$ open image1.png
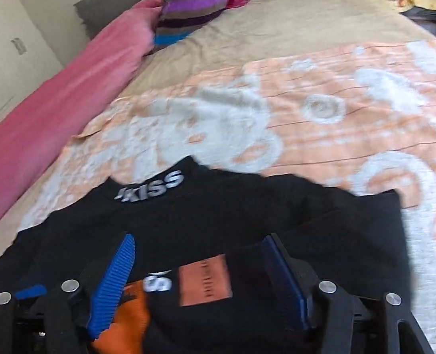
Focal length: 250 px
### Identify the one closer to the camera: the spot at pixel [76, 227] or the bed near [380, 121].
The bed near [380, 121]

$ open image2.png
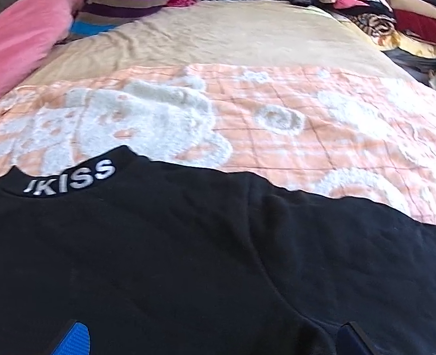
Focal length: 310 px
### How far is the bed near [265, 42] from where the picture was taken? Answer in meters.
0.721m

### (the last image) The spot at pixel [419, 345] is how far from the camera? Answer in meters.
0.142m

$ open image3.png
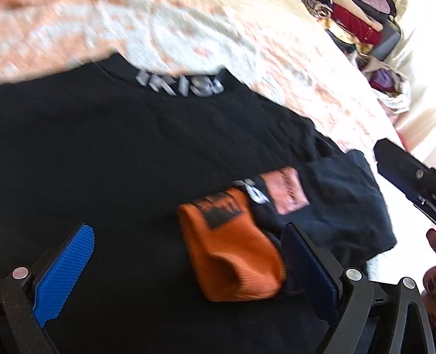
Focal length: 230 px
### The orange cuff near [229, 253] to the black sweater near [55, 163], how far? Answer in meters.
0.140m

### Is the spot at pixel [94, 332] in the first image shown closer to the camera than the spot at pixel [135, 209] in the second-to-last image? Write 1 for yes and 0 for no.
1

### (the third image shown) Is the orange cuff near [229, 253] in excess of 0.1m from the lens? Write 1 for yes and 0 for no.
1

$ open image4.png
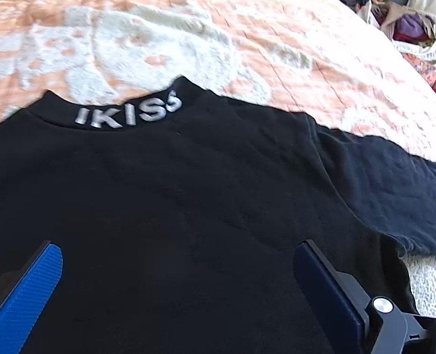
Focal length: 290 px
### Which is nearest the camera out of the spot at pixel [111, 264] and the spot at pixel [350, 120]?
The spot at pixel [111, 264]

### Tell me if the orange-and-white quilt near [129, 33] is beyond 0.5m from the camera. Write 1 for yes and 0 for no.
0

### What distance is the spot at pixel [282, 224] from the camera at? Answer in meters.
0.211m

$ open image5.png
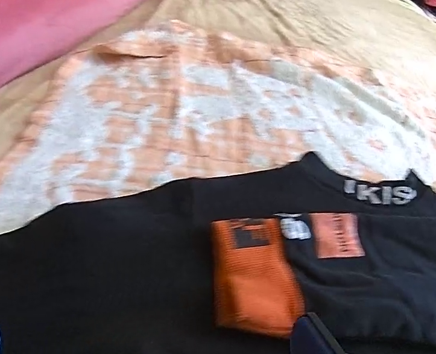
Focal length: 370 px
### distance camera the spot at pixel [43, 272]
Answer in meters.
0.224m

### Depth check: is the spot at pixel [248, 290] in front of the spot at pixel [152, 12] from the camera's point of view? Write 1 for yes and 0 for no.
1

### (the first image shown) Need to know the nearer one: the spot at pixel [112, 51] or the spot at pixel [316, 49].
The spot at pixel [316, 49]

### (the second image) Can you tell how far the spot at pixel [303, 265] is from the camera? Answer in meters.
0.201m

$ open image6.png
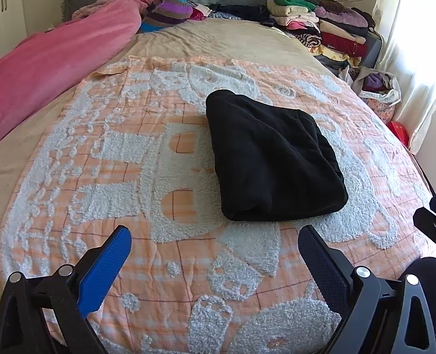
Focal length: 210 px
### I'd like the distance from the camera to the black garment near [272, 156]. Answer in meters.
0.273m

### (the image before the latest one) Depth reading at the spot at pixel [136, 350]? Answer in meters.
0.191m

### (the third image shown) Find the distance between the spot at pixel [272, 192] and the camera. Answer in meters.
0.204m

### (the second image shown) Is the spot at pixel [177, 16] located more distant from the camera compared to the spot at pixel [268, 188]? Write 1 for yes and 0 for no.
1

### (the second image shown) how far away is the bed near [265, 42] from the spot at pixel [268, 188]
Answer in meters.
0.586m

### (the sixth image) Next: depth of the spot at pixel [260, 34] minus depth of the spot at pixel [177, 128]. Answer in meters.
0.706m

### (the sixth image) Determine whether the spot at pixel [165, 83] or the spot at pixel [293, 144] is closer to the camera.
The spot at pixel [293, 144]

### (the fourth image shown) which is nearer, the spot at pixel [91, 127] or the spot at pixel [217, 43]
The spot at pixel [91, 127]

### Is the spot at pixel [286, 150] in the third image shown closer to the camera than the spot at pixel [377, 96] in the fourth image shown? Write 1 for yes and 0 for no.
1

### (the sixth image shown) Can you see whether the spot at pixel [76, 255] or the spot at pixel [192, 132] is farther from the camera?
The spot at pixel [192, 132]

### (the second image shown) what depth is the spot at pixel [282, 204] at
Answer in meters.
0.240m

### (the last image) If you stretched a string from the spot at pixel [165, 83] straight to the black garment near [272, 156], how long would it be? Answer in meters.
0.361m

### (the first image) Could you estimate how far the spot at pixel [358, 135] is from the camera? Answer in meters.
0.255m

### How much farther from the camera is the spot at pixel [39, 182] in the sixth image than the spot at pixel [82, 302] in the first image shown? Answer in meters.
0.194m

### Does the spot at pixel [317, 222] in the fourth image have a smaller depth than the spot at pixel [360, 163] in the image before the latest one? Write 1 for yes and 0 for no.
1

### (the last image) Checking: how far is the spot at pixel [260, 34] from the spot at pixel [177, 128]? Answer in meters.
1.145m

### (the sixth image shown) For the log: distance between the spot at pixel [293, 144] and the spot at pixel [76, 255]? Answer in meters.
0.340m

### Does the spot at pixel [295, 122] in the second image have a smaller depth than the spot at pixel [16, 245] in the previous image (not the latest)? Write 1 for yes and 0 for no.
0

